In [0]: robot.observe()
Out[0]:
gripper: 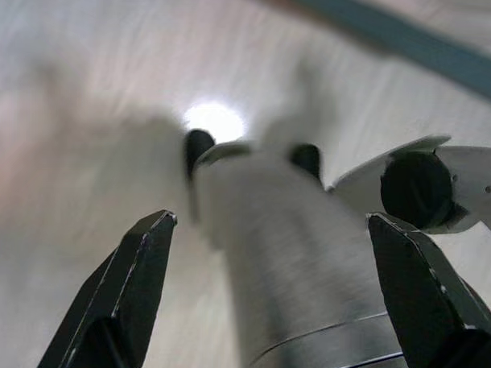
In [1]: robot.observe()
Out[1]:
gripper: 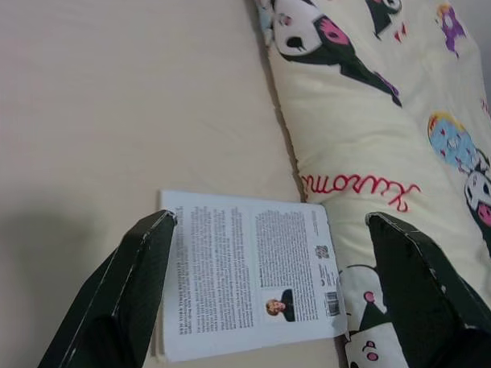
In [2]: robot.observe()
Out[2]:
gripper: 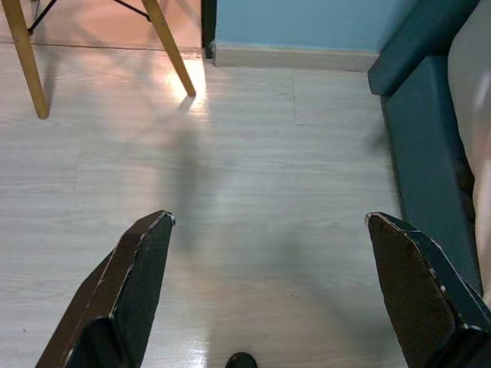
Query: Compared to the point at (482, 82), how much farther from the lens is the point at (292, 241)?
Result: Estimated 24.0 cm.
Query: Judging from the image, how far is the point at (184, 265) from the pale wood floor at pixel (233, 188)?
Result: It comes to 22.0 cm.
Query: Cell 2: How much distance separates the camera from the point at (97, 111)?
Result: It's roughly 86.0 cm from the lens.
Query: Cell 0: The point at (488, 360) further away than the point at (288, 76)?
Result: no
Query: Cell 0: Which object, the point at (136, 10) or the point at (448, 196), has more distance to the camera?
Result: I'd go with the point at (136, 10).
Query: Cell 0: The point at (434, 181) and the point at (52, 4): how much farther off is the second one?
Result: Something like 24.9 cm.
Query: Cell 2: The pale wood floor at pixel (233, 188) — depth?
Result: Roughly 82.2 cm from the viewpoint.
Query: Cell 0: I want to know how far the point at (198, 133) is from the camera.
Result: Roughly 61.2 cm from the viewpoint.
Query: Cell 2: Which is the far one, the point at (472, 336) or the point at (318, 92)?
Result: I'd go with the point at (318, 92).
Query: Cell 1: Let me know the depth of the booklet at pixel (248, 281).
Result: Somewhere near 32.4 cm.
